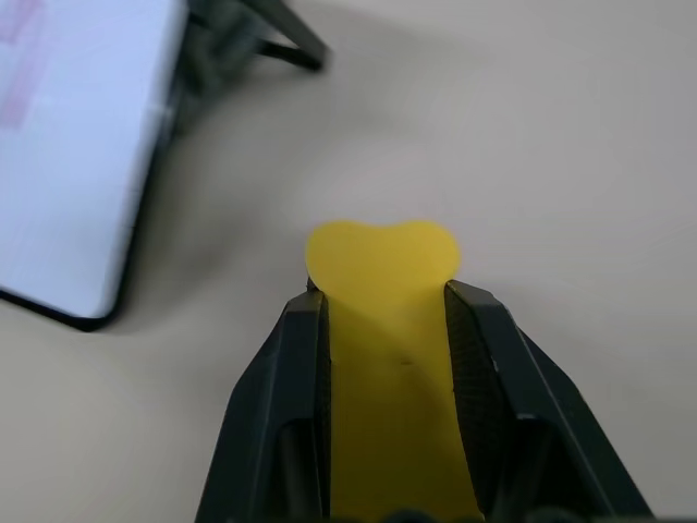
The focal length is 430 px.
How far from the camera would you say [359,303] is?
94 millimetres

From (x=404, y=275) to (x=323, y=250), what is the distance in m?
0.019

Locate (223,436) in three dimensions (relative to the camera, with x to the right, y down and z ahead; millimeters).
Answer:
(-17, 25, 61)

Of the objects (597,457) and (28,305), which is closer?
(597,457)

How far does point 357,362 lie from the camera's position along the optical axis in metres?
0.090

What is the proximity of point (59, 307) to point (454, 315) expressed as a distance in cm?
12.5

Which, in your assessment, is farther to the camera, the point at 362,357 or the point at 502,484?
the point at 362,357

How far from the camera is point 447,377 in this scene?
0.303ft

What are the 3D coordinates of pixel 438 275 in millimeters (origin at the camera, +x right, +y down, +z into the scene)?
(22, 3, 98)

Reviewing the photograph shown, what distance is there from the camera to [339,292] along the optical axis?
0.095 meters

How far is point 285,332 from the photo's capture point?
7.4 centimetres

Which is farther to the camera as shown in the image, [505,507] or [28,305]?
[28,305]

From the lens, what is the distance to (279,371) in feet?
0.218

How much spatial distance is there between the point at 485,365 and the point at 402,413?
28 millimetres

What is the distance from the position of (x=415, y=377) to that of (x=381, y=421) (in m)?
0.011

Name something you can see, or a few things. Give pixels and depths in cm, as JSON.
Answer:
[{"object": "eraser", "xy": [382, 263], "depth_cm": 9.9}]

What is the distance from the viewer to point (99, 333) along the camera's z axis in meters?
0.142

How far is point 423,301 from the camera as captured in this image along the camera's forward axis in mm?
96
